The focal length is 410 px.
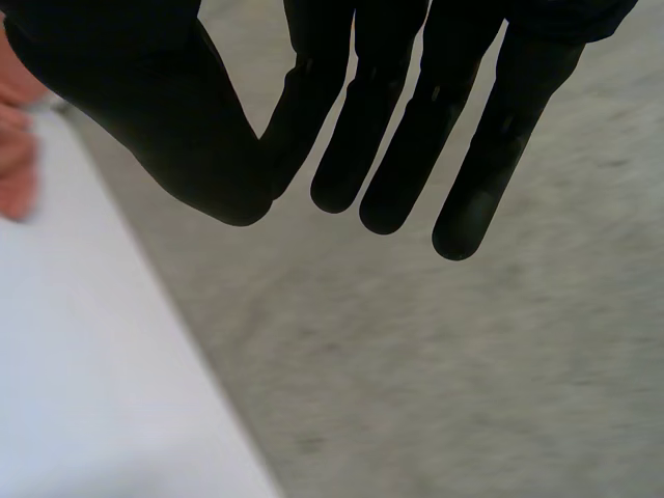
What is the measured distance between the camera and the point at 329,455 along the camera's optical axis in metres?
0.473

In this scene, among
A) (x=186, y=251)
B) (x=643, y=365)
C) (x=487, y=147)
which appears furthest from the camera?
(x=186, y=251)

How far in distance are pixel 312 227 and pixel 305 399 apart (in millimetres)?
206

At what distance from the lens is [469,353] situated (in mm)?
436

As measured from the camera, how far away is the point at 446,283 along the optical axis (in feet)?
1.468

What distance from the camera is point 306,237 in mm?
501

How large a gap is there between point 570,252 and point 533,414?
6.64 inches

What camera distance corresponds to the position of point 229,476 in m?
0.448

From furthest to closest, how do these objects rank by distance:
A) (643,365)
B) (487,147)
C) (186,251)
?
(186,251) → (643,365) → (487,147)

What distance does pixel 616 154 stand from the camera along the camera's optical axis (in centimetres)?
40.6

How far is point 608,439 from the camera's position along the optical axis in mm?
391

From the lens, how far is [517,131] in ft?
0.391

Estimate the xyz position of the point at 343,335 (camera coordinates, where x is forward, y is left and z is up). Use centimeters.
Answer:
(47.9, -1.8, -10.5)

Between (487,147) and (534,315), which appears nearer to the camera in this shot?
(487,147)

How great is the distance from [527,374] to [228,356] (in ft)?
1.134

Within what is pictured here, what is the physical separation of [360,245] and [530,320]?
19.7cm

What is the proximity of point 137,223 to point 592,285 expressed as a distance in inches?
22.08

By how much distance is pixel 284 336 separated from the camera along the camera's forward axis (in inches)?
19.71

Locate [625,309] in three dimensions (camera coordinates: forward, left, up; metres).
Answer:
(0.393, -0.288, -0.062)

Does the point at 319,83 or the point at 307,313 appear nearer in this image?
the point at 319,83

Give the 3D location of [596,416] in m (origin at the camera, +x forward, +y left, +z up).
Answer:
(0.395, -0.261, -0.167)

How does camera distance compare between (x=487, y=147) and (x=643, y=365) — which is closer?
(x=487, y=147)

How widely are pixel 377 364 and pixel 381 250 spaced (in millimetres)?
130
